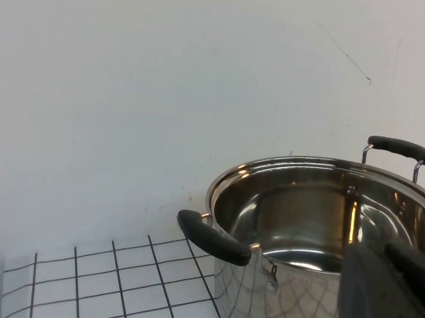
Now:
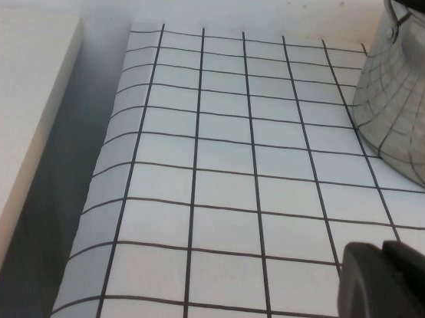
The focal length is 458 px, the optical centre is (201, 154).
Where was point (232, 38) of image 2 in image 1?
[103, 252]
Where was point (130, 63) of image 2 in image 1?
[8, 310]
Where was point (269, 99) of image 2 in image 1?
[145, 314]
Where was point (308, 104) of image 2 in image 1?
[180, 308]
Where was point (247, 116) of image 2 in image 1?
out of view
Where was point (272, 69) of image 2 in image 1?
[144, 277]
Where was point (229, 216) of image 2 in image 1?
out of view
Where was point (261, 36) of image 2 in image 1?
[130, 241]
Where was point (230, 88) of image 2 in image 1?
[107, 312]
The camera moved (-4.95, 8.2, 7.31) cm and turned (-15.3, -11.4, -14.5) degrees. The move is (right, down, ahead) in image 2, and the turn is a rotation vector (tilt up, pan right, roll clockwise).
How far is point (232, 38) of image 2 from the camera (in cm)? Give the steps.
Match in image 1: (103, 252)
Lens distortion: small
Without the rotation = (103, 252) rotated by (15.3, 11.4, 14.5) degrees = (191, 113)
Shift in y = 113 - 38 = 75 px
Pixels from centre = 113 - 154 = -41 px
Depth = (focal length * move down - pixels from centre * move ahead) / shift = (458 * 8.2 - (-41) * 7.31) / 75 = (3755.6 - (-299.71)) / 75 = 4055.31 / 75 = 54.1 cm
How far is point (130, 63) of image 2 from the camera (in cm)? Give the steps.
Match in image 1: (8, 310)
Lens distortion: small
Without the rotation = (8, 310) rotated by (15.3, 11.4, 14.5) degrees = (99, 141)
Shift in y = 141 - 63 = 78 px
Pixels from centre = 141 - 154 = -13 px
Depth = (focal length * move down - pixels from centre * move ahead) / shift = (458 * 8.2 - (-13) * 7.31) / 78 = (3755.6 - (-95.03)) / 78 = 3850.63 / 78 = 49.4 cm
